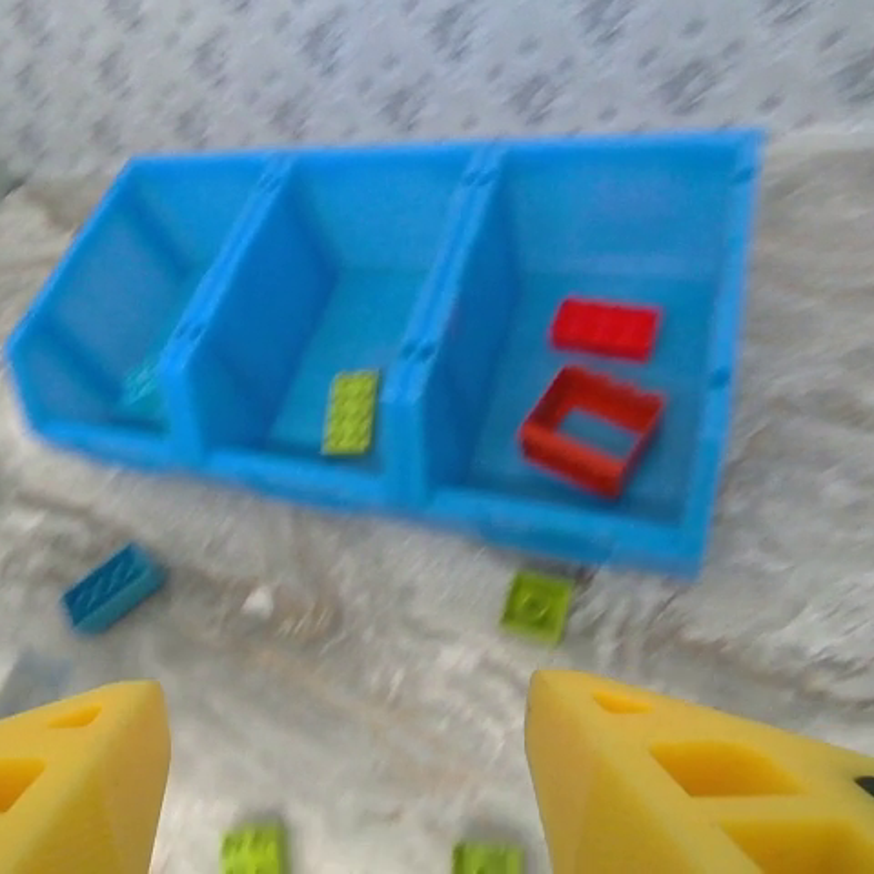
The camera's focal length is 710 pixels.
the blue lego at pixel (130,574) estimated length (millimetres) = 68
the blue lego at pixel (130,574)_width (millimetres) = 38
the green brick at pixel (536,609) grip opening (millimetres) = 31
farther from lens, the blue lego at pixel (130,574) or the green brick at pixel (536,609) = blue lego
